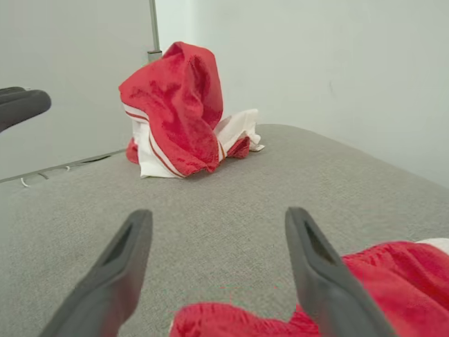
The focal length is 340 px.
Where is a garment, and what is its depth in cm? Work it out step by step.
Location: (182, 142)
Opposite edges: (143, 67), (216, 167)
Apparent size = sqrt((216 - 143)^2 + (167 - 67)^2) = 124 px
Actual size: about 14.9 cm
Depth = focal length * actual size / apparent size = 340 * 14.9 / 124 = 40.9 cm
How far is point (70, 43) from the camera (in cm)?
91.5
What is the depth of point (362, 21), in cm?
59.6
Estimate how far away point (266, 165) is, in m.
0.452
